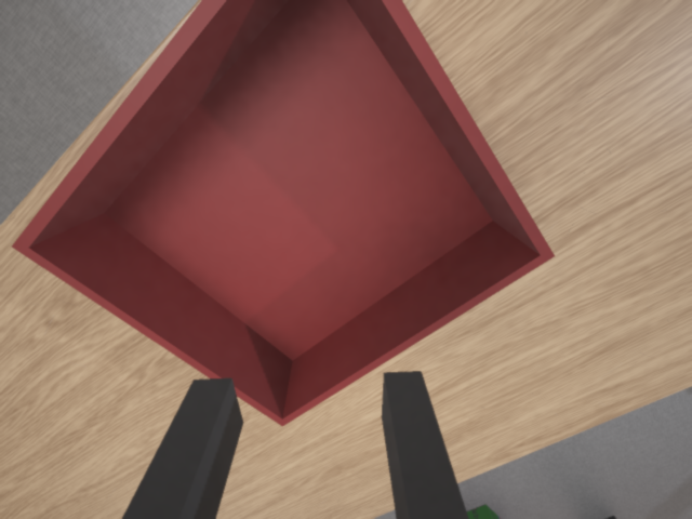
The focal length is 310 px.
Input: the depth at the bin located at (289, 200)?
[A] 26.0 cm [B] 15.4 cm [C] 9.2 cm
Output: A
Input: how about the spot at (360, 341), is it farther than 40 cm from the camera
[A] No [B] Yes
Output: A
Input: Distance of the spot at (594, 13) from the lens?
[A] 37.6 cm [B] 21.1 cm
Output: B
